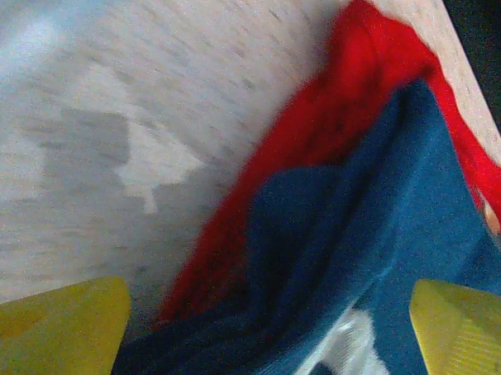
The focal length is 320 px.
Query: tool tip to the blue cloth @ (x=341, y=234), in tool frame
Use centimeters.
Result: Right: 2.3 centimetres, up: 0.9 centimetres and forward: 1.7 centimetres
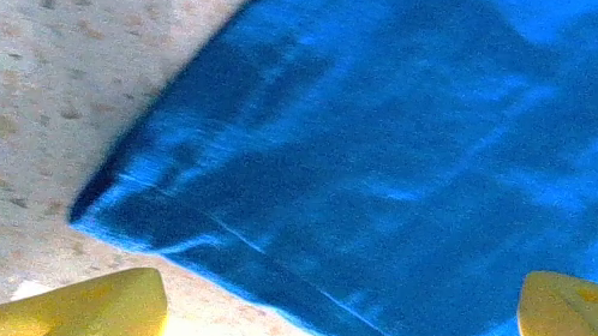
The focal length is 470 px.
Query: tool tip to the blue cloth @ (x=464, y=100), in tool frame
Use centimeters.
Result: Right: 3.7 centimetres, up: 1.4 centimetres and forward: 6.5 centimetres
